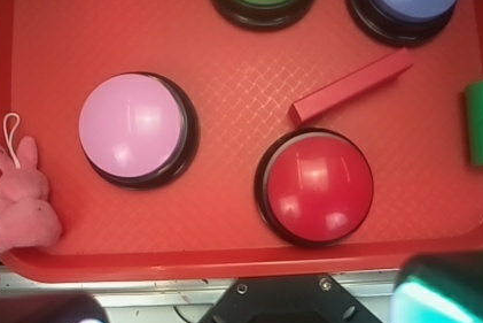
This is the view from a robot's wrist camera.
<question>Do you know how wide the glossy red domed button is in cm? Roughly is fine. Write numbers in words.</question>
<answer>Eight centimetres</answer>
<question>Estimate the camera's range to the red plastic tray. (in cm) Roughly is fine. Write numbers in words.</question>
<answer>Thirty centimetres</answer>
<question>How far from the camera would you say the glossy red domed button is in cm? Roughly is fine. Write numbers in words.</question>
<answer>Twenty-five centimetres</answer>
